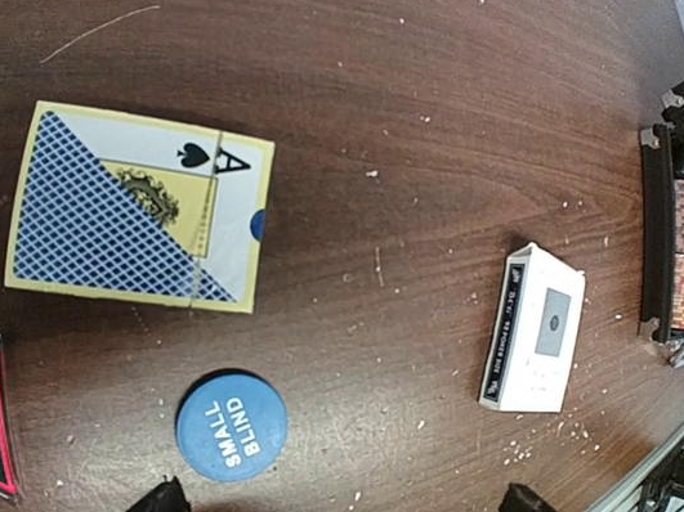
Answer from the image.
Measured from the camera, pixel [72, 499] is 13.6 centimetres away.
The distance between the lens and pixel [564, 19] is 29.2 centimetres.
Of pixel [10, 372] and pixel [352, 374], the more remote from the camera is pixel [352, 374].
